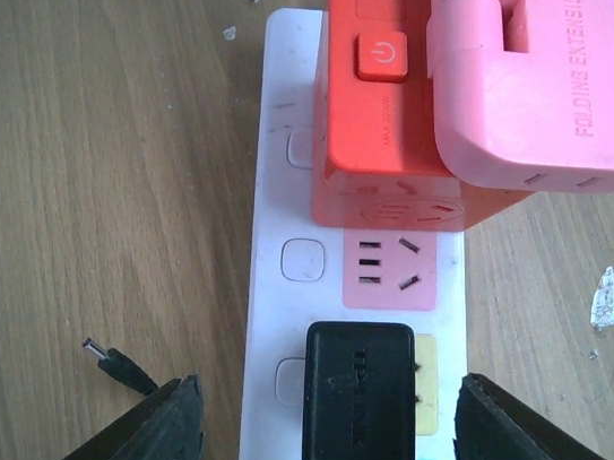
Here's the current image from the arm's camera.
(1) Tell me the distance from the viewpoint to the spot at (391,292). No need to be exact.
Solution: About 16 cm.
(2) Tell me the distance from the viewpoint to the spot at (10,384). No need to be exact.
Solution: About 18 cm.
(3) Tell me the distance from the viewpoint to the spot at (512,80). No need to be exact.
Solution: About 9 cm.
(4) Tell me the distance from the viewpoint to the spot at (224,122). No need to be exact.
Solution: About 20 cm.
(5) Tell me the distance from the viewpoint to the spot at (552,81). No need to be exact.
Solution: About 9 cm.
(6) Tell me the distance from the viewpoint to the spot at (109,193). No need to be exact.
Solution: About 19 cm.
